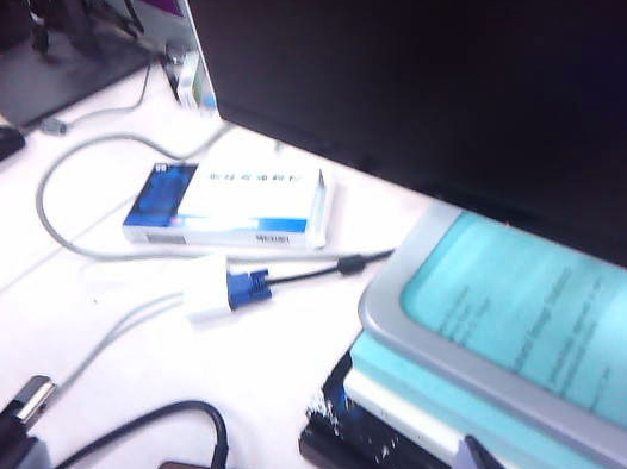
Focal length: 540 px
Input: Does the gap between the lens and the spot at (100, 86) exceed 56 cm? Yes or no?
Output: yes
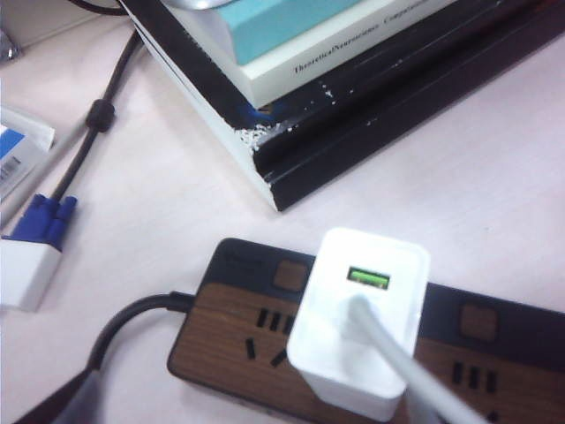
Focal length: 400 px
Input: Does the gap between the lens and the spot at (298, 322) exceed 30 cm? Yes or no?
Output: no
